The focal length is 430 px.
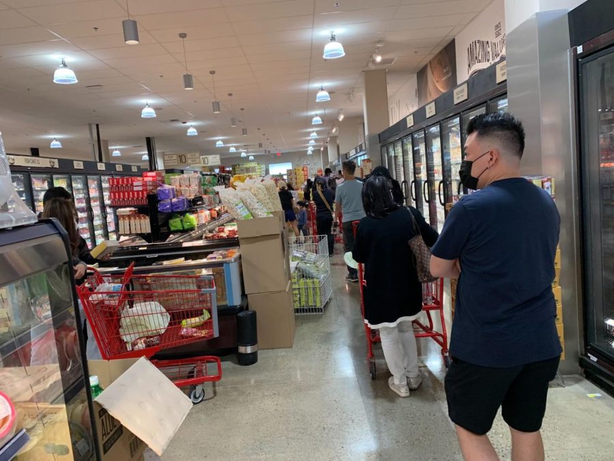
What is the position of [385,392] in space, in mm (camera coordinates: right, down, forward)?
(577, 1183, 3123)

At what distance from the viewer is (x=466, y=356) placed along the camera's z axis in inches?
65.3

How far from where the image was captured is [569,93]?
10.2 ft

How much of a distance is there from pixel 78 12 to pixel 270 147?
2323cm

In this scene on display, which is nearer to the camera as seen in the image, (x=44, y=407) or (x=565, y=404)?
(x=44, y=407)

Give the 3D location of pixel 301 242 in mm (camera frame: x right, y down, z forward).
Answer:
(-71, 162, 5953)

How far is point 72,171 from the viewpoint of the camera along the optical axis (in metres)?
9.28

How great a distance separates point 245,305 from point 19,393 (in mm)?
2913

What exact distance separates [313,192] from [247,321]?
4795mm

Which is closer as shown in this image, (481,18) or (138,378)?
(138,378)

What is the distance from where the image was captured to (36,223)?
1226mm

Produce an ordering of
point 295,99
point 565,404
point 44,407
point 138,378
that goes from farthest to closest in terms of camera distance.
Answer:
point 295,99 → point 565,404 → point 138,378 → point 44,407

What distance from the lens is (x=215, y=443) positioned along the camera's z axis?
2686 mm

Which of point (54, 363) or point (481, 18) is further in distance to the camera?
point (481, 18)

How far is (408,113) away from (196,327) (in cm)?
1143

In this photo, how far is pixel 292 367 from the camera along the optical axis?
368cm

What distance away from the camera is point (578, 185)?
3.10 metres

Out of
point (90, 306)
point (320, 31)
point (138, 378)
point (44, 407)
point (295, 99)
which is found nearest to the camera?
point (44, 407)

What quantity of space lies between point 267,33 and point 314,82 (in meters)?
4.37

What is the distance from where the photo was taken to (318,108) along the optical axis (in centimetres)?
1563

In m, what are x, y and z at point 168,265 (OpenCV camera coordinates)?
(-1.27, 0.32, 3.94)

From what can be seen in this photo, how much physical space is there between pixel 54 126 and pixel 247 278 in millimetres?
13321

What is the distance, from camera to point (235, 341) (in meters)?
3.96
